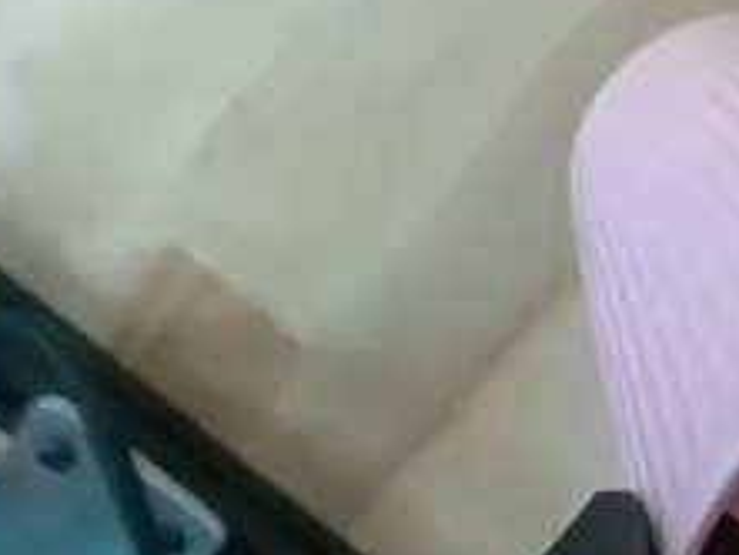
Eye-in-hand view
How far into the scene is the surface at (326,362), counting from the camera?
24.4 cm

Give me the range from the camera to the surface at (295,449).
25.4 cm

hey which is further back, the surface at (326,81) or the surface at (703,21)
The surface at (326,81)

What depth does the camera see the surface at (336,362) at?
24.4 cm

Along the viewing direction, how far away is the surface at (600,65)?
20.6 cm

40 cm — is the surface at (459,192) closer than that to the camera?
Yes

Estimate the true distance between the surface at (459,192) and the surface at (336,362).
4.9 cm

